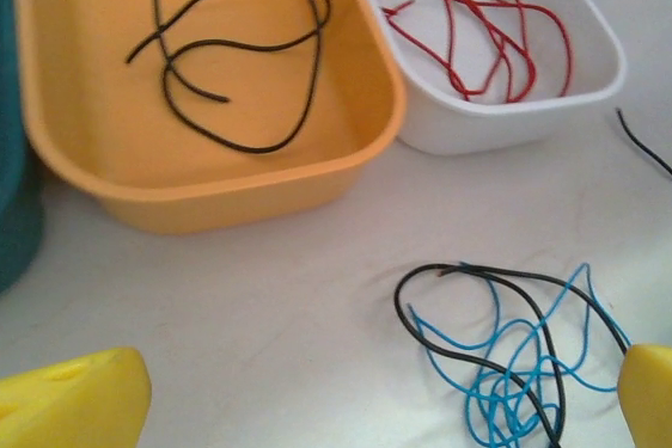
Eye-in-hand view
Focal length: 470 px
To hold on to the part of the white tray at (494, 126) with a single half-width crop, which side should I cut away, left or right?
A: right B: left
-> B
Panning which way, left or right, would be a mistake if you want the orange tray at (208, 166) centred in the shot?
A: left B: right
-> B
